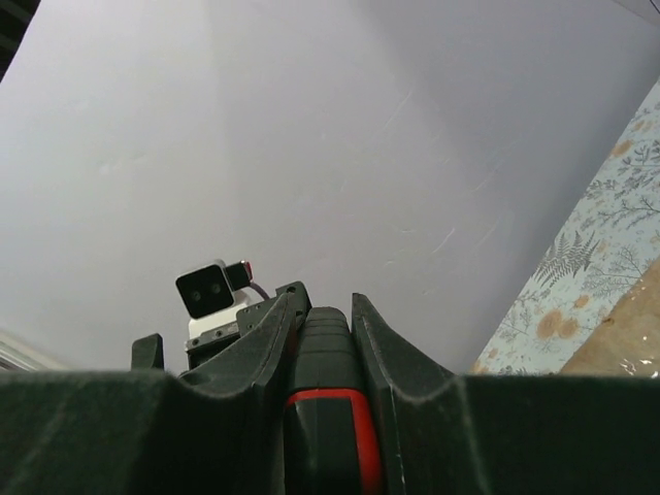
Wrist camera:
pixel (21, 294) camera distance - 723 millimeters
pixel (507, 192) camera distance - 684 millimeters
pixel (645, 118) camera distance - 598 millimeters
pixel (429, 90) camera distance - 672 millimeters
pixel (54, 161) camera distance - 699 millimeters
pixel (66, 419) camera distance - 32 millimeters
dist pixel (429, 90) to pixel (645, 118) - 321 millimeters
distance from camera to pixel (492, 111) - 673 millimeters
